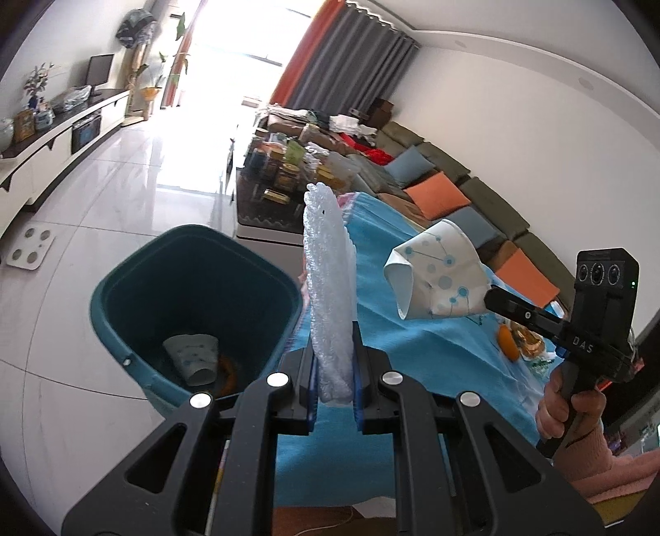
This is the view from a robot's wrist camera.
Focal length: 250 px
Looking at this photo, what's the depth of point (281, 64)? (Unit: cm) About 278.0 cm from the camera.
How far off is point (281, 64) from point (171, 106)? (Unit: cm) That's roughly 169.0 cm.
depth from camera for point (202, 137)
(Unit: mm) Around 2188 mm.
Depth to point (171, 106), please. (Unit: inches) Estimated at 95.5 in.
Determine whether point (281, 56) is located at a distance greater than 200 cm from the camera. yes
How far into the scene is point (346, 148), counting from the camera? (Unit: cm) 243.4 cm or so.
